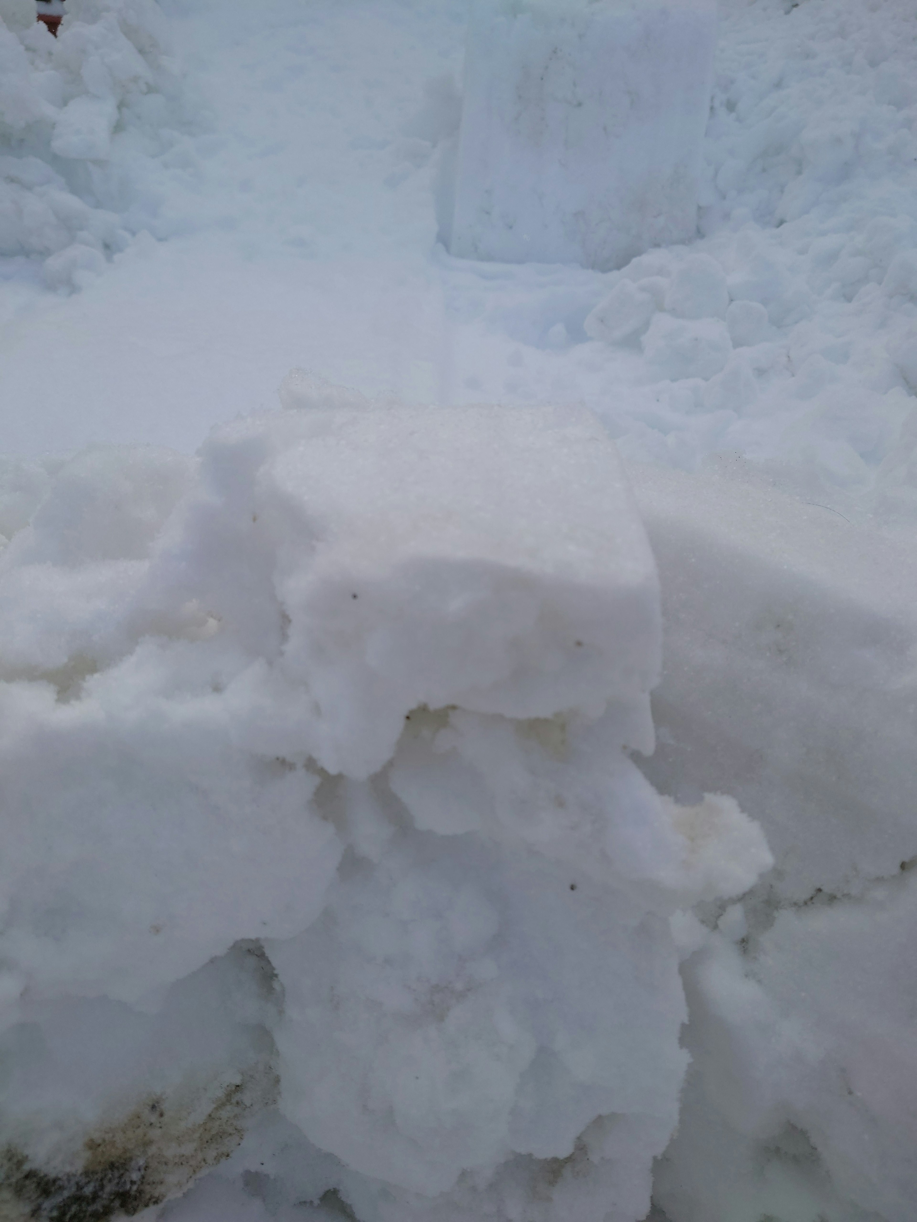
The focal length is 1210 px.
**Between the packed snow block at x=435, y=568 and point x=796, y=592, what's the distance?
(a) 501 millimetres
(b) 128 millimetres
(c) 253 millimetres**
(a)

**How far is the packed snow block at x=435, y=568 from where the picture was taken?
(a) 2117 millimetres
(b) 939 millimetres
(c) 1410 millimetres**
(b)

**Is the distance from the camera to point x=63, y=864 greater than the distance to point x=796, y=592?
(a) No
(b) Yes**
(a)

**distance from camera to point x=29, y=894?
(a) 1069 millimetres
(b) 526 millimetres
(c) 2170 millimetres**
(a)

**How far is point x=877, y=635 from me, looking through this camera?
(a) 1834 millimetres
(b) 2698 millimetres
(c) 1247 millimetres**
(c)

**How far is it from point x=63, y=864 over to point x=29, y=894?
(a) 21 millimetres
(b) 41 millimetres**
(b)

